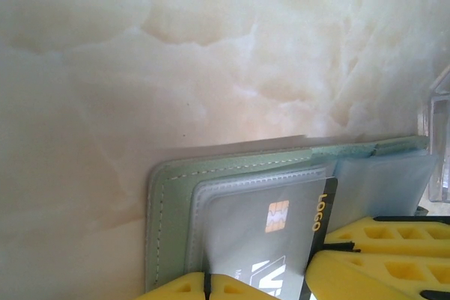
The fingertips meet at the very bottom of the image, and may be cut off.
How should I move — left/right, up/down — so the gripper aims at the sage-green card holder at (166, 218)?

left 11 millimeters, then up 29 millimeters

Before grasping the dark grey credit card at (270, 239), should you move the gripper right? Reply YES or NO.

YES

depth of the dark grey credit card at (270, 239)

102 millimeters

As viewed from the wrist camera, by how much is the dark grey credit card at (270, 239) above or below the gripper's line?

up 9 millimeters

